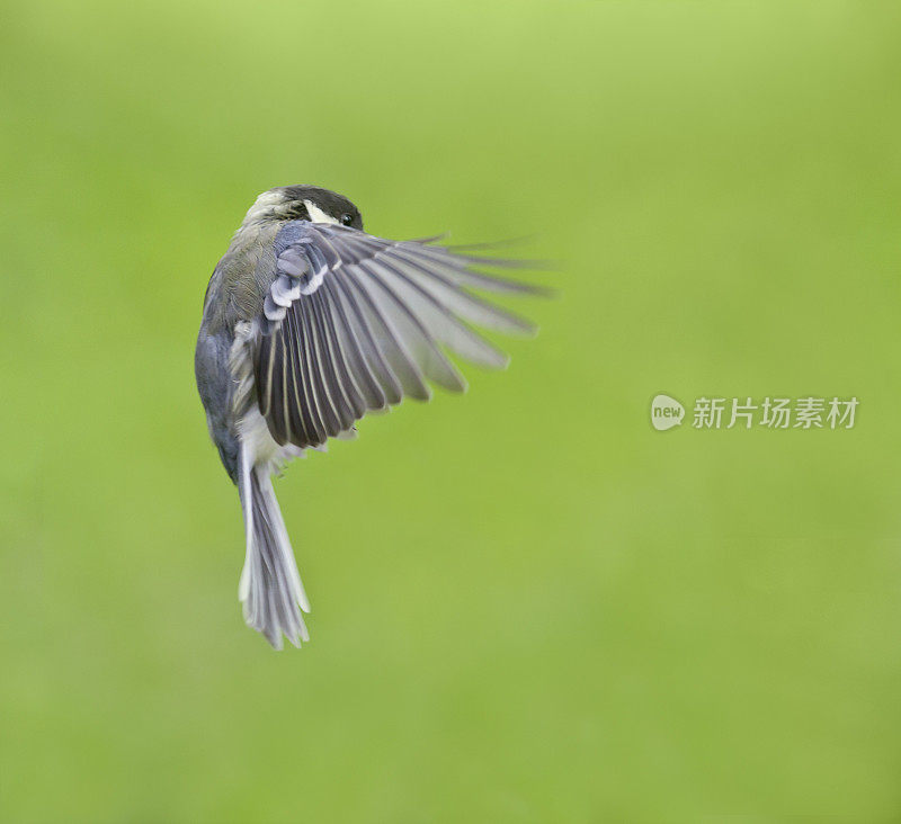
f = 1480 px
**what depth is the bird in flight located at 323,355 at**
roughly 0.420 metres

